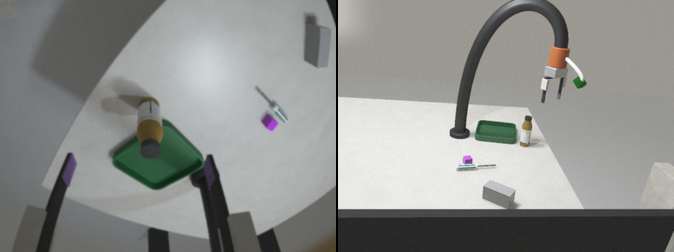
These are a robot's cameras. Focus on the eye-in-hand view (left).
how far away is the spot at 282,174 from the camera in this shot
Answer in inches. 23.3 in.
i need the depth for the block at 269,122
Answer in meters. 0.393 m.
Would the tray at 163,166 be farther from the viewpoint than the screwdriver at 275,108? Yes.
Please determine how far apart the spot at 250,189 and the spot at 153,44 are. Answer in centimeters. 61.9 cm.
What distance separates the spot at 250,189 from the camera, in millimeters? 623 mm.
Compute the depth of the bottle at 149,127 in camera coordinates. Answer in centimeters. 27.6 cm.
